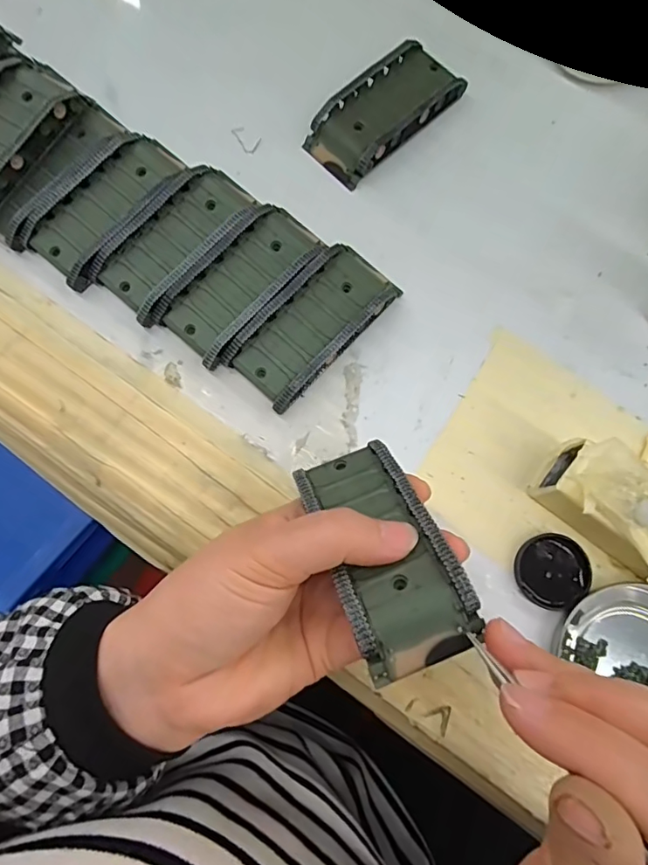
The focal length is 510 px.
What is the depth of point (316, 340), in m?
0.266
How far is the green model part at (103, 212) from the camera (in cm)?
28.7
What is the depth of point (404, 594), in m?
0.191
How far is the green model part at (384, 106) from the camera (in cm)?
30.4
